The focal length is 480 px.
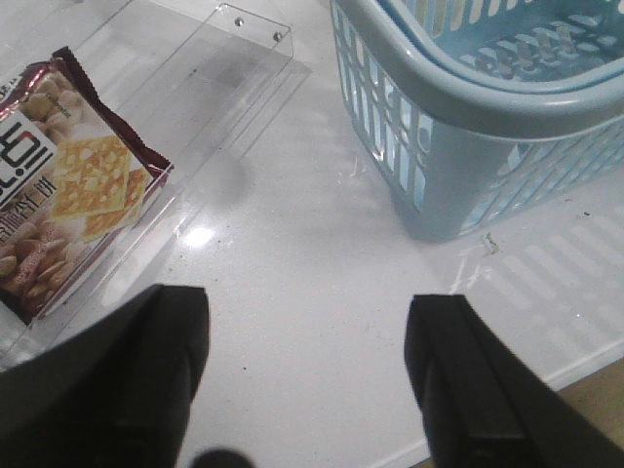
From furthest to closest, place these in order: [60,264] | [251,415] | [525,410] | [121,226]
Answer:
[121,226] > [60,264] > [251,415] > [525,410]

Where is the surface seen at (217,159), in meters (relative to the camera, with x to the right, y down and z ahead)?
(-0.082, -0.046, 0.412)

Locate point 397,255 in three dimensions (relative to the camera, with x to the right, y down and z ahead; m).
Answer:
(0.063, 0.032, 0.356)

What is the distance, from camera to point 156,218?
0.385 m

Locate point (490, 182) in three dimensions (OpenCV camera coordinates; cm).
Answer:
(10.1, -1.7, 27.3)

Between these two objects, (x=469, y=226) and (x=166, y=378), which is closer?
(x=166, y=378)

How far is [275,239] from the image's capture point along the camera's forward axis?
36.9cm

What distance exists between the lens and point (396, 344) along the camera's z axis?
0.323 metres

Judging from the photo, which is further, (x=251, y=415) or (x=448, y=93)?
(x=251, y=415)

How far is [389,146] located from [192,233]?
0.545 feet

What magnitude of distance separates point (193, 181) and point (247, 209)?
55 millimetres

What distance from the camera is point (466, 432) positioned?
72 mm

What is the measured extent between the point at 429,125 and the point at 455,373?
201 millimetres

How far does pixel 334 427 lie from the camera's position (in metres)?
0.301

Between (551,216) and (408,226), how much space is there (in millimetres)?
107

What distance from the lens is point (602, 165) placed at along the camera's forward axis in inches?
13.37

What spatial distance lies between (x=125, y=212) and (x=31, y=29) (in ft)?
0.954

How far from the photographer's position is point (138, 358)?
0.088 metres

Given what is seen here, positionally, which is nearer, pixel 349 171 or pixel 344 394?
pixel 344 394

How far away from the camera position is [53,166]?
305mm

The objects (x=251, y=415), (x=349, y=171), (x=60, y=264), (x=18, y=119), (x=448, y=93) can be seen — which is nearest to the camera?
(x=448, y=93)

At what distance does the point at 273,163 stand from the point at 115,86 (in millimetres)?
186

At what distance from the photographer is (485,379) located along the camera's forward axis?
0.082 meters
